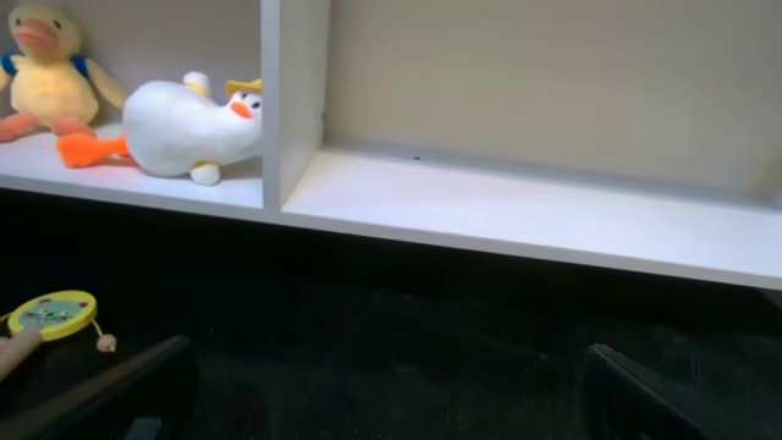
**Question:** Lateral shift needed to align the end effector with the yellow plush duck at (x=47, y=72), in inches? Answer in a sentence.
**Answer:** The left-right offset of the yellow plush duck at (x=47, y=72) with respect to the end effector is 12.6 in left.

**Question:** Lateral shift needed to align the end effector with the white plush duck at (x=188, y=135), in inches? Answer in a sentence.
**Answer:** The left-right offset of the white plush duck at (x=188, y=135) with respect to the end effector is 6.2 in left.

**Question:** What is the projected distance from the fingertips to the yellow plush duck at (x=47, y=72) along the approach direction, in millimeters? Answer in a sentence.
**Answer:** The remaining forward travel before the fingers are even with the yellow plush duck at (x=47, y=72) is 311 mm.

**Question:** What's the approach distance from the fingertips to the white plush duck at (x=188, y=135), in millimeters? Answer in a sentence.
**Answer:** In the pointing direction, the distance still to close between the jaws and the white plush duck at (x=188, y=135) is 229 mm.

